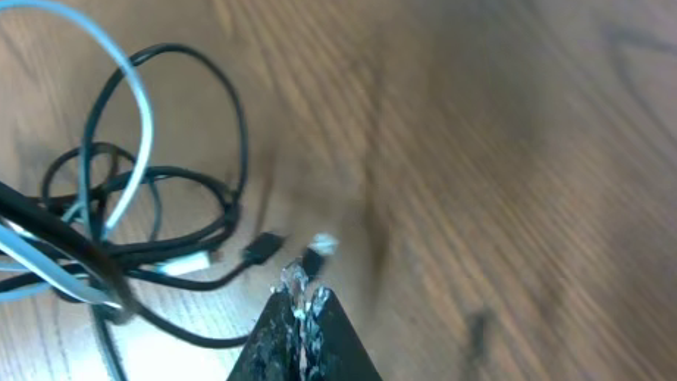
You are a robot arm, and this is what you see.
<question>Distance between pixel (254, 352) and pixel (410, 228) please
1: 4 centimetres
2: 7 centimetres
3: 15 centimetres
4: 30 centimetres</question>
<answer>4</answer>
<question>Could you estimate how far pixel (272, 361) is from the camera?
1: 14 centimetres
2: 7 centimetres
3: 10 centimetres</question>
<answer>2</answer>
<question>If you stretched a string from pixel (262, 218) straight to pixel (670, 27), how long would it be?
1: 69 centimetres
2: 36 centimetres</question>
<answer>2</answer>
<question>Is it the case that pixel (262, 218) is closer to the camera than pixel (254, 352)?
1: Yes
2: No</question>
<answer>2</answer>
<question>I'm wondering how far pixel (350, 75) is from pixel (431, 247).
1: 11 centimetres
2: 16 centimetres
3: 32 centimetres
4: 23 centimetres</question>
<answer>2</answer>
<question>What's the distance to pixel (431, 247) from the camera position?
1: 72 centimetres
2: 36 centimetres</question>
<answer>2</answer>
